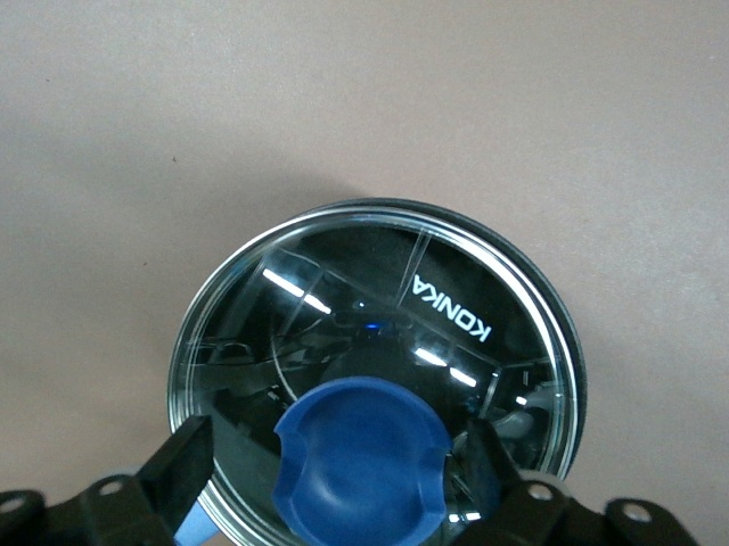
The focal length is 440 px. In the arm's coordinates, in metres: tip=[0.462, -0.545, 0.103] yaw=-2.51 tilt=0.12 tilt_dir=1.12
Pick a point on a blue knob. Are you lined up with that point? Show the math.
Blue knob: at (365, 461)
Going straight down, the gripper lands at: (340, 444)
Error right in the picture: about 0.013 m
Error up in the picture: about 0.007 m, after correcting for the viewing angle (in raw pixels, the point is below the landing spot)
Picture right, in the arm's axes = (cos(yaw), sin(yaw)) = (cos(-2.51), sin(-2.51)) = (-0.807, -0.590)
Picture up, in the arm's axes = (-sin(yaw), cos(yaw)) = (0.590, -0.807)
Move = error right * picture right + error up * picture up = 0.013 * (-0.807, -0.590) + 0.007 * (0.590, -0.807) = (-0.006, -0.013) m
Target = tip + move = (0.462, -0.545) + (-0.006, -0.013) = (0.456, -0.558) m
Length of the move = sqrt((-0.006)^2 + (-0.013)^2) = 0.014 m
Lined up (within 0.02 m)? 0.014 < 0.02, so yes
